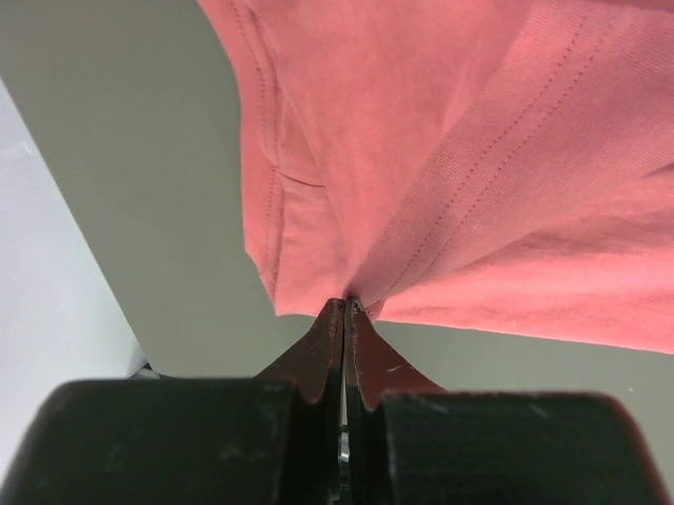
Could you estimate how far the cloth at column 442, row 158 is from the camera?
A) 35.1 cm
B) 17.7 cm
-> B
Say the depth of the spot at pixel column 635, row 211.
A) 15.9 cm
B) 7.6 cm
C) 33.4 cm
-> A
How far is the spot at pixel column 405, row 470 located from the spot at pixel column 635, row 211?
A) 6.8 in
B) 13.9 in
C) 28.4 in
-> A
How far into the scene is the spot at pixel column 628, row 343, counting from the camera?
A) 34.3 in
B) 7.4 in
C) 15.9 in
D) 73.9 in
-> B
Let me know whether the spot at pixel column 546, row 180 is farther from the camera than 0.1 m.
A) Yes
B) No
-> A
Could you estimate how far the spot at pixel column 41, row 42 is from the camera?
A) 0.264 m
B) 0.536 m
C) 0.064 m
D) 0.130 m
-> A
